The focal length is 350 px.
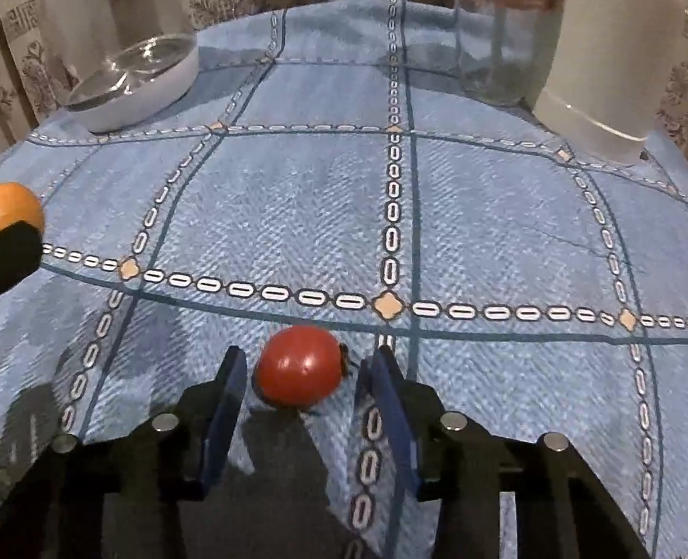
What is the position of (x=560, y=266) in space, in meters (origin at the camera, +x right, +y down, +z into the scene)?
(0.107, -0.005, 0.149)

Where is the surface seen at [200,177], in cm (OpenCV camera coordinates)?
(-8.4, -6.1, 18.9)

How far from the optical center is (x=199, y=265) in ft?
0.51

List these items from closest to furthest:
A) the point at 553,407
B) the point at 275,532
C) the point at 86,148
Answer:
the point at 275,532 → the point at 553,407 → the point at 86,148

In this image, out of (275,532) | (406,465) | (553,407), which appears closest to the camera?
(406,465)

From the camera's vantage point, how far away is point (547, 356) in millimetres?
126

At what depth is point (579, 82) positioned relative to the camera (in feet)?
0.62

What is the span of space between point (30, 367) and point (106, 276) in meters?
0.07

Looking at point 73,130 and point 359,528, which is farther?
point 73,130

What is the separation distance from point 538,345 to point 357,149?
0.478ft

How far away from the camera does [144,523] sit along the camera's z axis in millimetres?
43

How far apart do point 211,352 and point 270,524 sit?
0.235 ft

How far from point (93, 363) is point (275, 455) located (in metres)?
0.09

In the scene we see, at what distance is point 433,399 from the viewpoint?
0.291ft

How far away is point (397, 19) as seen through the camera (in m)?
0.29

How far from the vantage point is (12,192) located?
0.264 feet

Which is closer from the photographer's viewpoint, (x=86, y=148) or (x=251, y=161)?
(x=251, y=161)

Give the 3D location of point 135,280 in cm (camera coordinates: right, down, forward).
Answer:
(-10.2, 0.1, 15.1)

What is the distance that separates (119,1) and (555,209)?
479 millimetres

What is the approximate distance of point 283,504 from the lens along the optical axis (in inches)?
3.95

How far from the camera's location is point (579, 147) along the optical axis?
0.703ft

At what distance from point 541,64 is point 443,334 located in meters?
0.25

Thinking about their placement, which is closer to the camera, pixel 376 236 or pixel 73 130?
pixel 376 236
